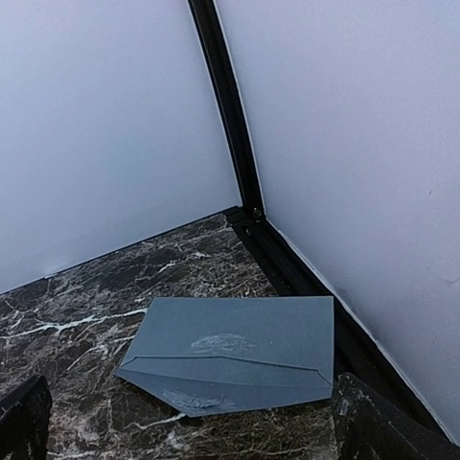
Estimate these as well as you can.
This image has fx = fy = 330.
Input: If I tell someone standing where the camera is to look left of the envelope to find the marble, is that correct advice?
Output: yes
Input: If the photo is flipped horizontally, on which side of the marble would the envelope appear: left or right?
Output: left
